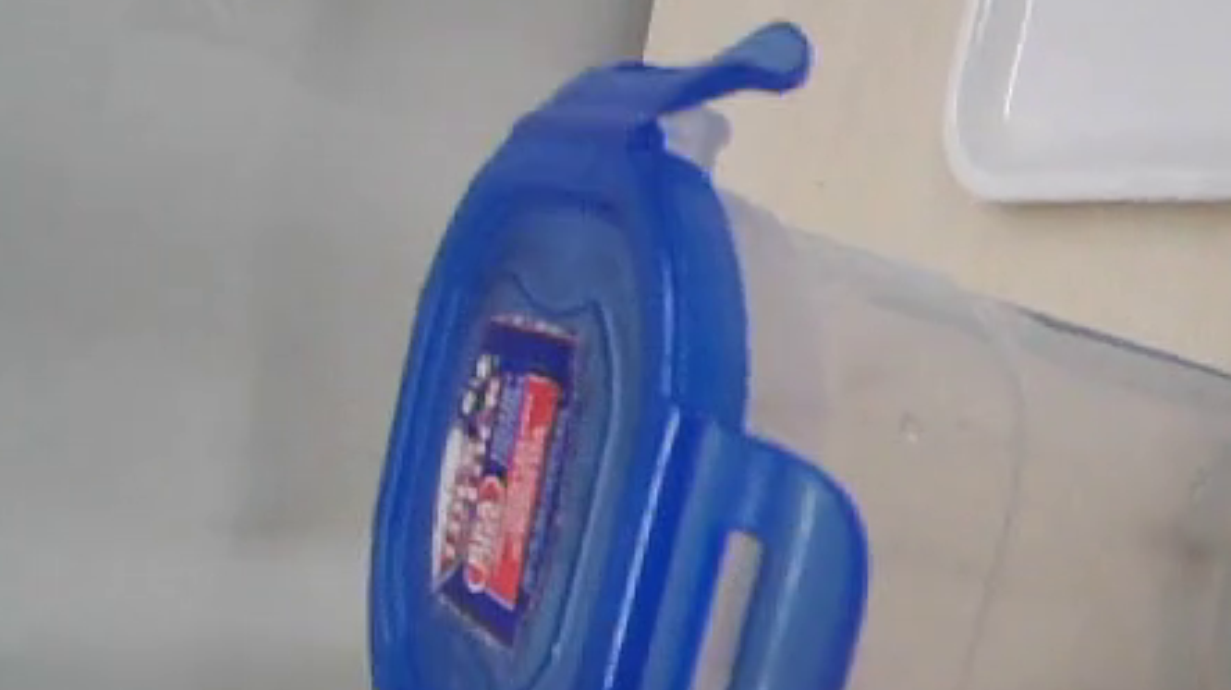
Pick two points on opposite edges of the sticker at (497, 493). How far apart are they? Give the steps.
Actual size ≈ 3.5 cm
Edge pixels: (472, 621), (532, 322)
Size in the image = √((532 − 472)² + (621 − 322)²) = 305 px
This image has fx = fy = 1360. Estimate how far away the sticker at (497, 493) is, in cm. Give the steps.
Depth = focal length × actual size ÷ size in the image = 1360 × 3.5 ÷ 305 = 15.6 cm
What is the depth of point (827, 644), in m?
0.12
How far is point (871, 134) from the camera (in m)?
0.42
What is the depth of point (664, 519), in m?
0.12
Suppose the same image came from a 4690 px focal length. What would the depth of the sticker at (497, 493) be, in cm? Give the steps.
Depth = focal length × actual size ÷ size in the image = 4690 × 3.5 ÷ 305 = 53.8 cm
